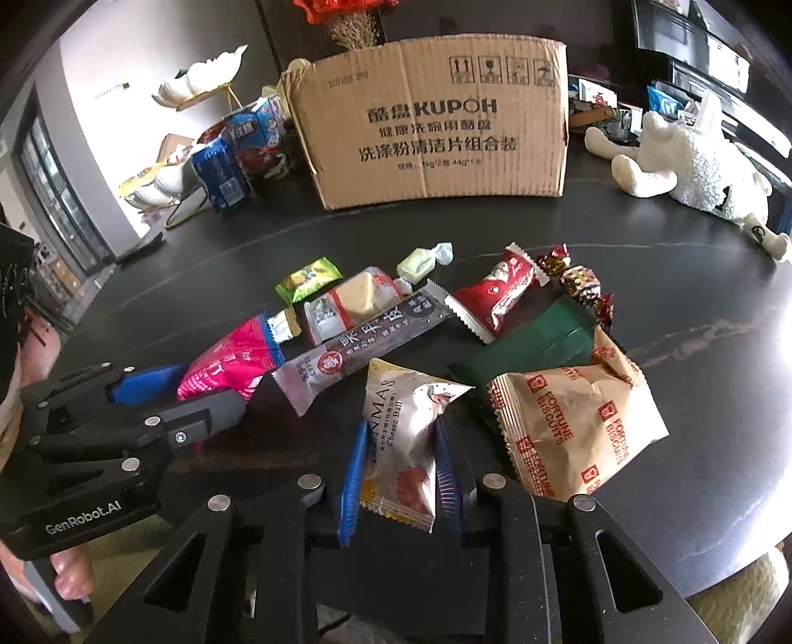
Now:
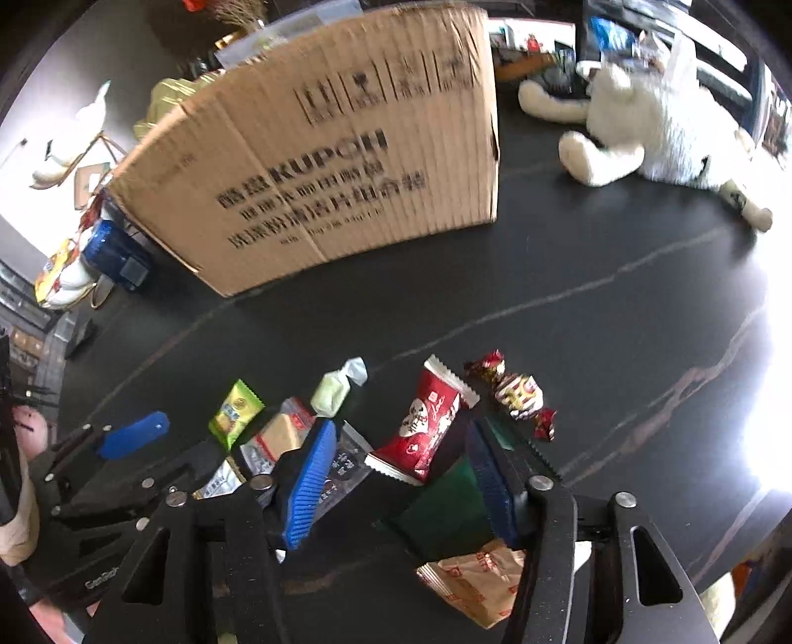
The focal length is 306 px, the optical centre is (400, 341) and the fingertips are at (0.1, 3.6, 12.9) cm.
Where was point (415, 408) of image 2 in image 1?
[498, 266]
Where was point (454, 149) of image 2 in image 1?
[538, 128]
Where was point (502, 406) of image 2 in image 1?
[568, 283]
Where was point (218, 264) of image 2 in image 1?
[337, 172]
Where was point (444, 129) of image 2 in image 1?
[534, 111]
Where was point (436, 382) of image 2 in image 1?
[516, 255]
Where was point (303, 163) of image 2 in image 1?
[439, 106]
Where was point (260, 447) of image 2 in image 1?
[331, 298]
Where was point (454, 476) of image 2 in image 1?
[525, 329]
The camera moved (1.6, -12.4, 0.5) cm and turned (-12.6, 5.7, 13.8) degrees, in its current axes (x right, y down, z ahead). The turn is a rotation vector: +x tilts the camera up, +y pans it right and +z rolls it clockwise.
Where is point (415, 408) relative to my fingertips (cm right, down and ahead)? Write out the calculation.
Match in image 1: (498, 266)
Lens distortion: small
With the camera's turn undone = (498, 266) rotated by (12.6, -5.7, -13.8) degrees = (443, 173)
Shift in y = 173 − 408 = -235 px
Pixels from centre = 173 − 341 = -168 px
Depth = (focal length × move down − pixels from centre × move ahead) / shift = (306 × (-12.4) − (-168) × 0.5) / (-235) = (-3794.4 − (-84)) / (-235) = -3710.4 / (-235) = 15.8 cm
Right of the camera = (x − centre x) × depth / focal length = (415 − 400) × 15.8 / 306 = 0.8 cm
Down from the camera = (y − centre y) × depth / focal length = (408 − 341) × 15.8 / 306 = 3.5 cm
From the fingertips = (right, down, depth) − fingertips = (0.8, 3.5, 15.8) − (0.1, 3.6, 12.9) = (0.7, -0.1, 2.9) cm
Between the fingers? no
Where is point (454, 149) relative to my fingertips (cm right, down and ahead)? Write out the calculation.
Match in image 1: (538, 128)
Lens distortion: too large to triangulate
Estimated depth ≈ 14.0 cm
Right of the camera ≈ 2.9 cm
Down from the camera ≈ -10.4 cm
From the fingertips = (right, down, depth) − fingertips = (2.9, -10.4, 14.0) − (0.1, 3.6, 12.9) = (2.8, -14.0, 1.1) cm
Between the fingers? no
